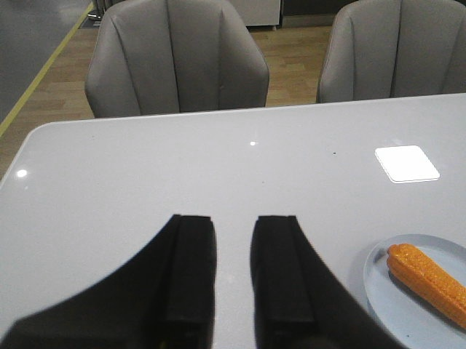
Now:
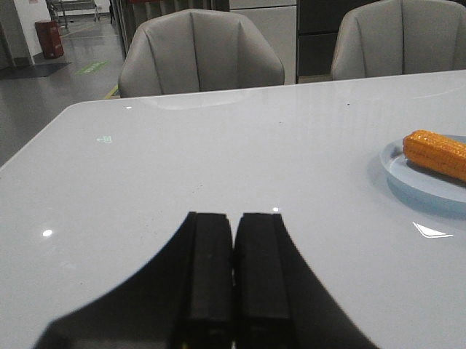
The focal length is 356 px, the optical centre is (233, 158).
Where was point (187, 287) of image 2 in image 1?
on the gripper
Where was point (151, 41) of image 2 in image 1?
[120, 31]
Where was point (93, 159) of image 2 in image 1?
[63, 242]
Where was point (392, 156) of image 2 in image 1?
[375, 261]
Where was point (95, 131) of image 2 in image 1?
[63, 185]
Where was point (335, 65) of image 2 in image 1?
[324, 76]
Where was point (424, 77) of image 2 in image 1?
[415, 105]
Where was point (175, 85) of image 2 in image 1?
[150, 81]
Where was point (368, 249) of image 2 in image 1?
out of view
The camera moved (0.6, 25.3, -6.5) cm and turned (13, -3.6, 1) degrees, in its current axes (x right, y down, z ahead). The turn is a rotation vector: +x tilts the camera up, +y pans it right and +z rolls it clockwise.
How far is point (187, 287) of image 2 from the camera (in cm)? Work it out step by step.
Same point in image 1: it moves with the camera, so can't triangulate
Depth ≈ 8.0 cm
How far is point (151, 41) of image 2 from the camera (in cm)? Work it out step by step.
Same point in image 1: (120, 31)
Lens distortion: small
Without the rotation = (120, 31) rotated by (-13, 3.6, -1) degrees = (148, 120)
Parallax in y = 120 − 41 = 79 px
Pixels from centre = 120 − 158 = -38 px
Depth = (focal length × move down − pixels from centre × move ahead) / parallax = (356 × 25.3 − (-38) × (-6.5)) / 79 = (9006.8 − 247) / 79 = 8759.8 / 79 = 110.9 cm
